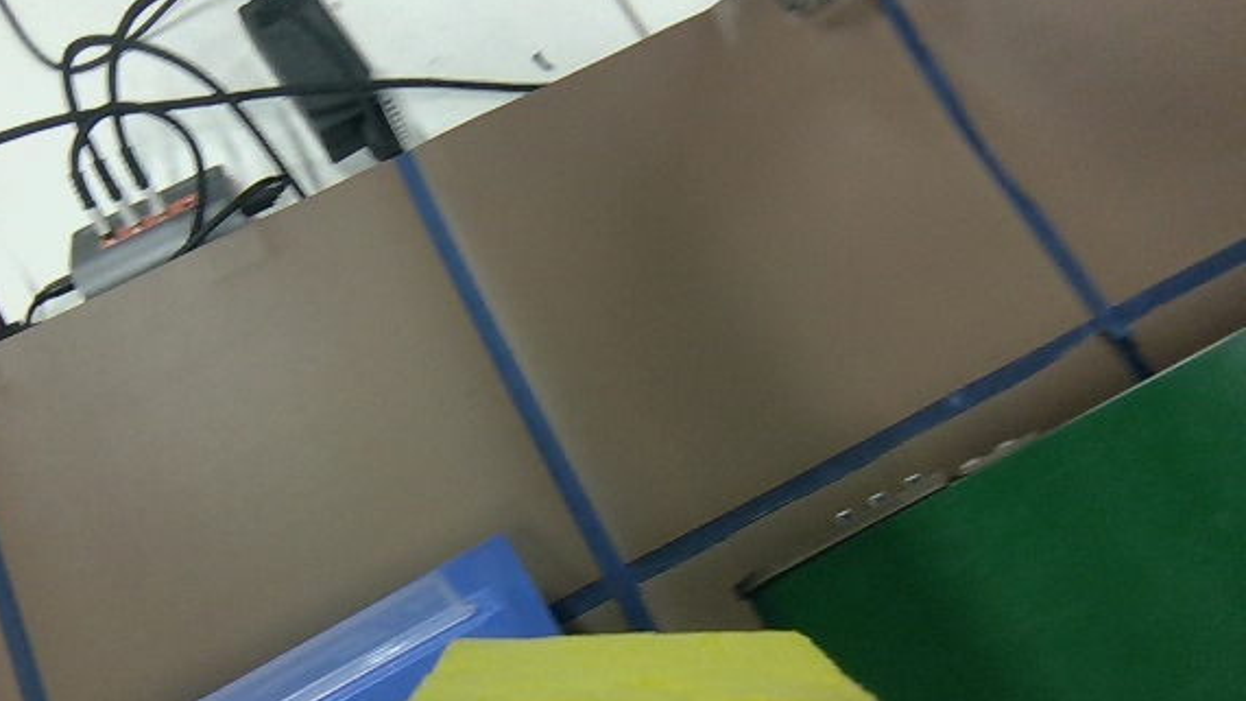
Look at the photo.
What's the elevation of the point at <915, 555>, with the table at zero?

0.064 m

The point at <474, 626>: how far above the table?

0.072 m

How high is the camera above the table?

0.419 m

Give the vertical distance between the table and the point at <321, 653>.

0.052 m

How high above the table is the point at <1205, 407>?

0.064 m

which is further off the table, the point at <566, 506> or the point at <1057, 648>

the point at <1057, 648>

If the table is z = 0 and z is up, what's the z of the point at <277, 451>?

0.000 m

